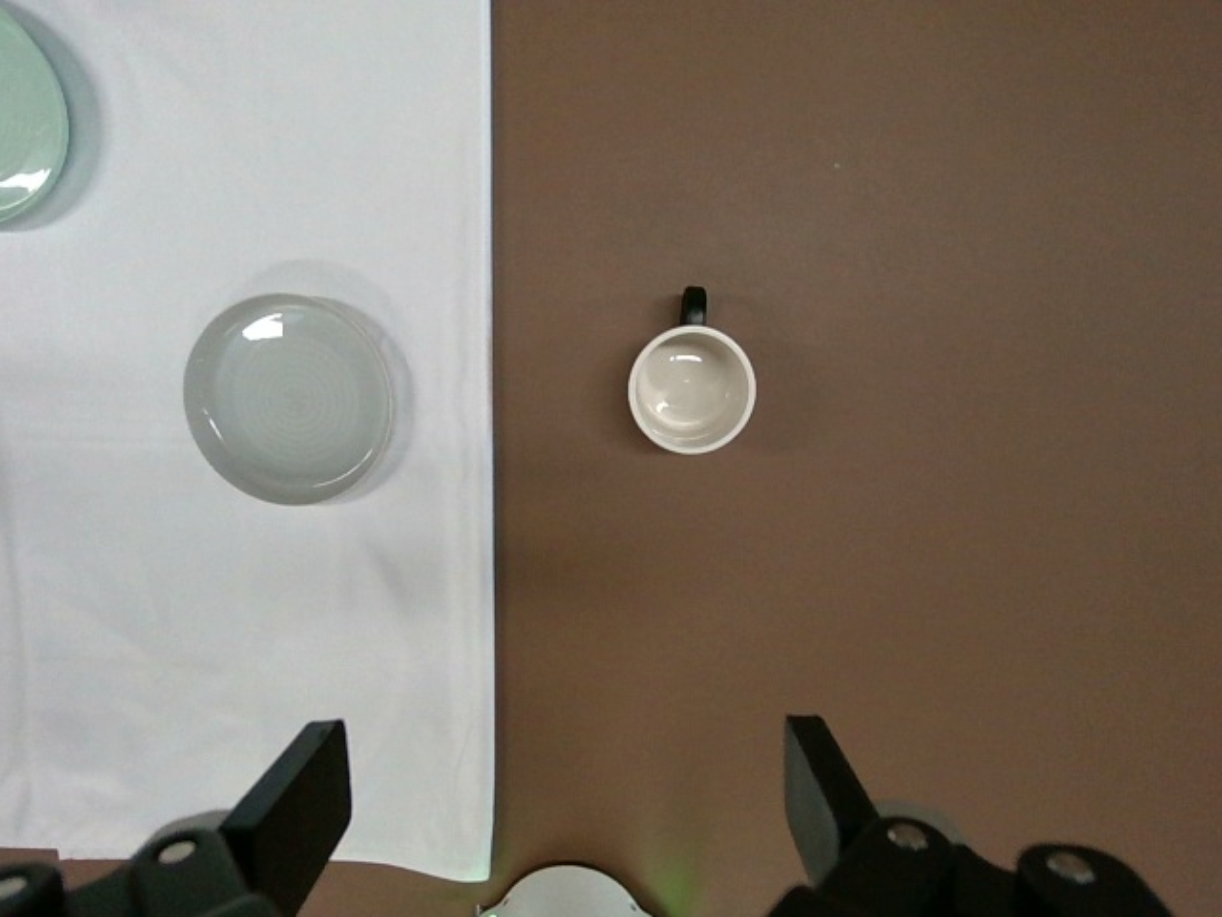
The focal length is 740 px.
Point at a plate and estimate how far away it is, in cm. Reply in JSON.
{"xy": [287, 381], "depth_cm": 64.5}
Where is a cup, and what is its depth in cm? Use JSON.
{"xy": [694, 377], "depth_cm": 63.4}
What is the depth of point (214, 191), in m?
0.63
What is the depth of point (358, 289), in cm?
63.4
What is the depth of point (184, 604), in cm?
69.1
